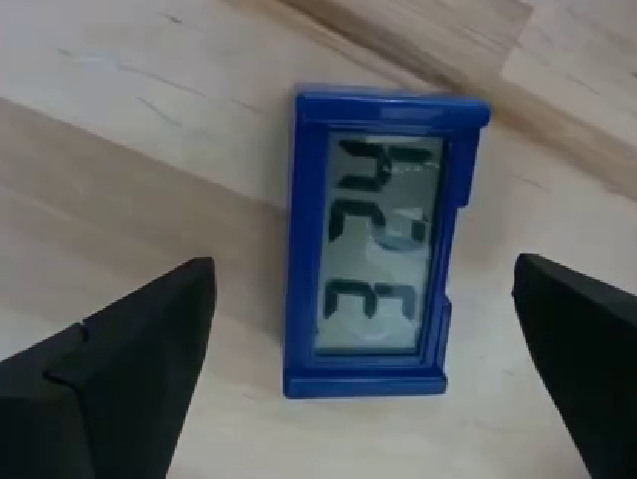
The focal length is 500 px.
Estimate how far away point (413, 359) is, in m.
0.11
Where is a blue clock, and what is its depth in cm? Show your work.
Pixel: (385, 142)
Opposite edges: (288, 240), (449, 251)
Apparent size = √((449 - 288)² + (251 - 240)²) = 161 px
Actual size ≈ 3.2 cm
Depth = focal length · actual size / apparent size = 500 · 3.2 / 161 = 9.9 cm
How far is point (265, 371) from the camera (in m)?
0.12
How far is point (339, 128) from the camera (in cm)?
9.2
